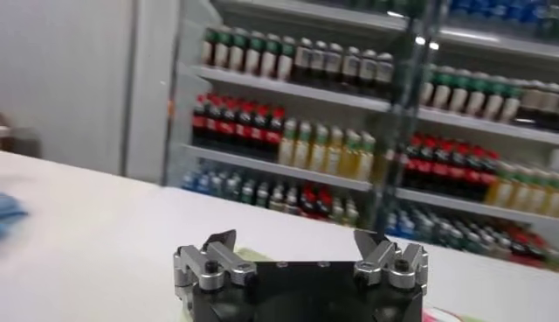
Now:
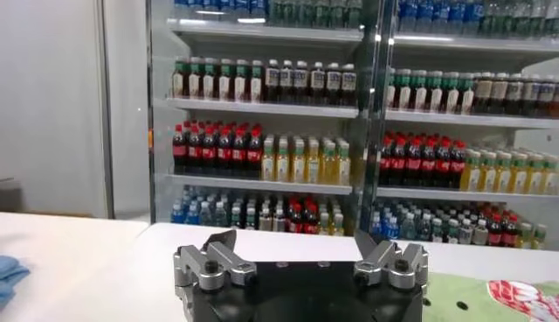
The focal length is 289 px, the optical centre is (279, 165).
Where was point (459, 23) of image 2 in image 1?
[516, 23]
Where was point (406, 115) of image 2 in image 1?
[440, 117]
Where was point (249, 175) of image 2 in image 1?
[266, 157]
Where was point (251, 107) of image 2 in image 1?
[278, 86]
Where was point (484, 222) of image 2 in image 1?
[507, 242]
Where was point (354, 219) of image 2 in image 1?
[368, 217]
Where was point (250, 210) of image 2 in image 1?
[261, 193]
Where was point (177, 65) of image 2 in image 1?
[207, 32]
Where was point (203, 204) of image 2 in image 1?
[214, 179]
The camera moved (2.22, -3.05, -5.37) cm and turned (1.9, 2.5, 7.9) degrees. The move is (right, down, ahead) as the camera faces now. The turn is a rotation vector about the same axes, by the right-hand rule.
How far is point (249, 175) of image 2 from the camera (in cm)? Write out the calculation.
Match in image 1: (266, 157)
Lens distortion: small
With the camera's turn undone = (266, 157) rotated by (-1.9, -2.5, -7.9) degrees = (253, 169)
Disparity in y = 169 - 175 = -6 px, too small to triangulate
Depth by eye ≈ 138.3 cm
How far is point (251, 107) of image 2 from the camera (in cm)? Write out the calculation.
Match in image 1: (278, 86)
Lens distortion: small
With the camera's turn undone = (278, 86) rotated by (-1.9, -2.5, -7.9) degrees = (255, 98)
Disparity in y = 98 - 107 = -9 px, too small to triangulate
Depth by eye ≈ 130.1 cm
